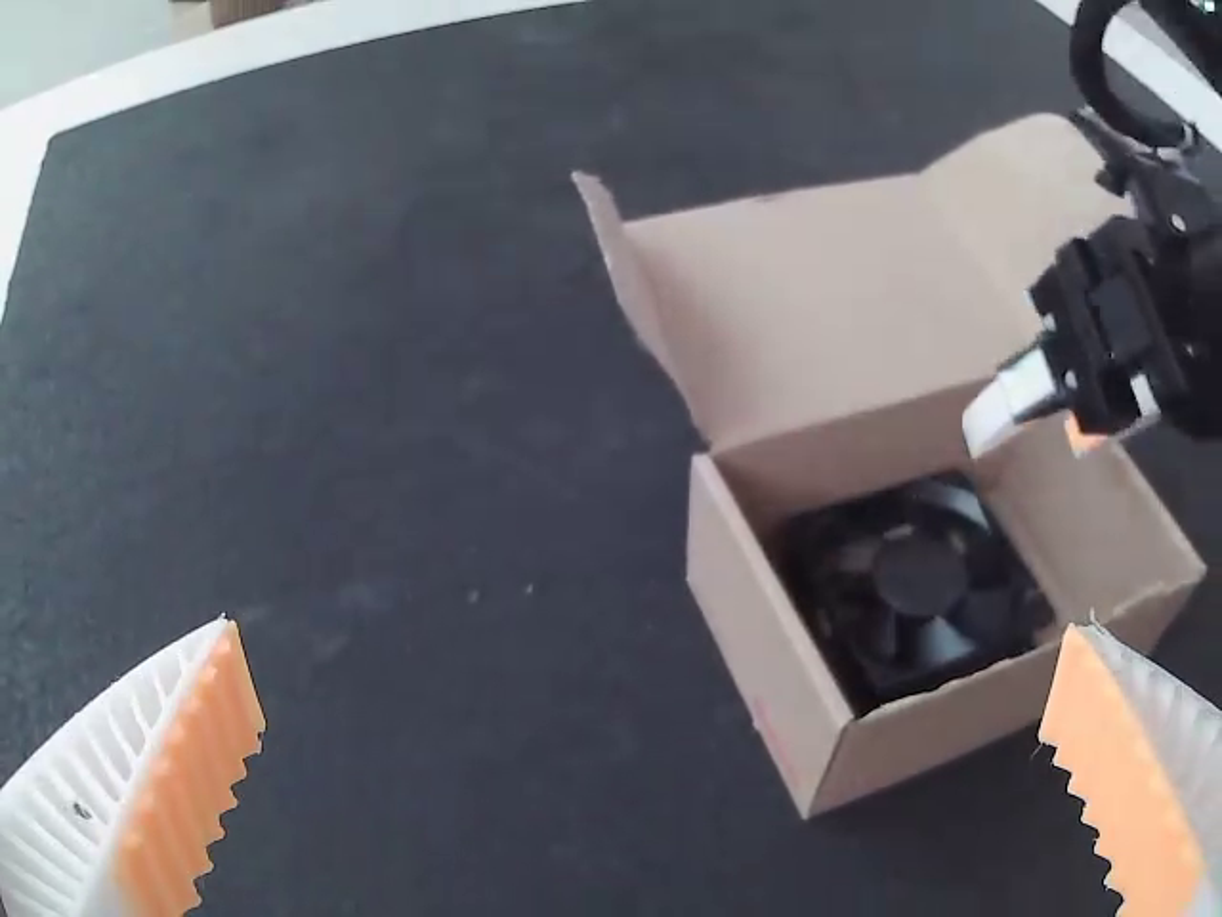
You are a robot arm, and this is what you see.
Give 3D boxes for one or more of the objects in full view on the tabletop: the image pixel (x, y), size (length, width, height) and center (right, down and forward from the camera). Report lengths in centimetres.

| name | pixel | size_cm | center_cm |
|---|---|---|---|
| open cardboard box | [825, 346] | [24.7, 21.7, 16.1] | [12.1, -1.6, 42.4] |

